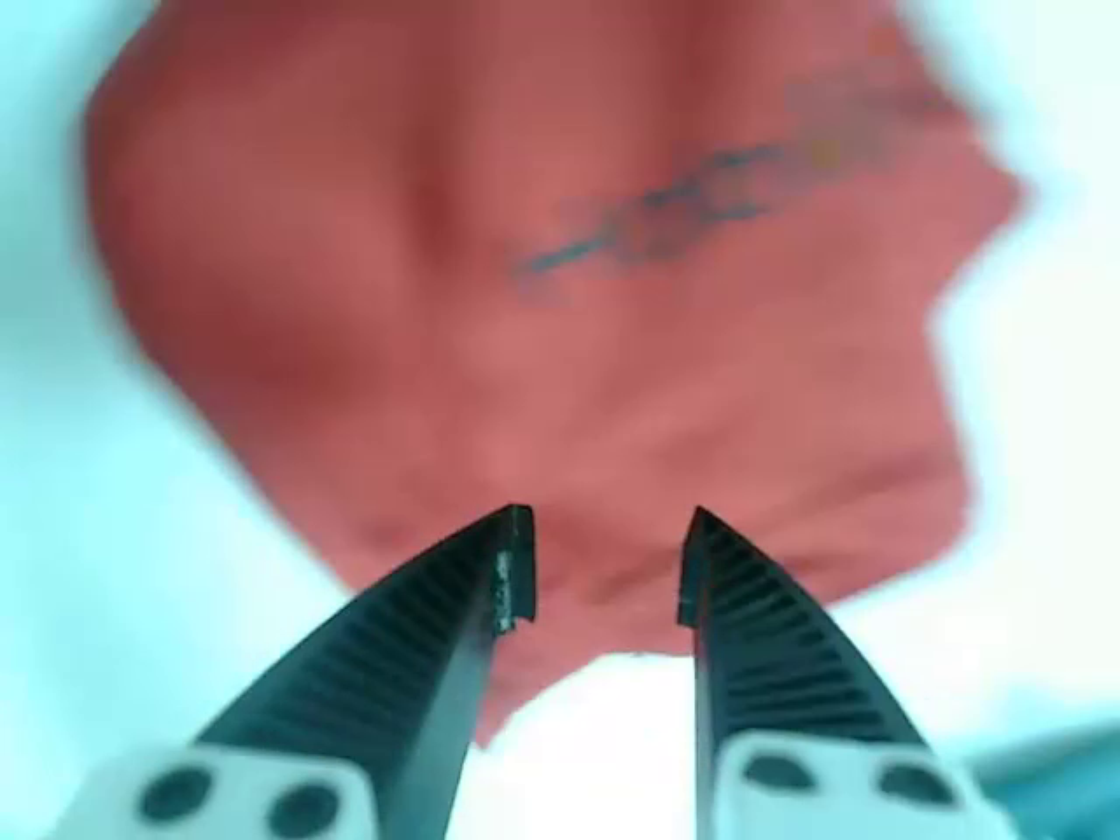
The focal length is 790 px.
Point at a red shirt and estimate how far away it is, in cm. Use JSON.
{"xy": [525, 300], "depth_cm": 17.6}
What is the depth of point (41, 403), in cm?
18.3
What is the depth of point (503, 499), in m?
0.20
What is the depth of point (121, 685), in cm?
21.2
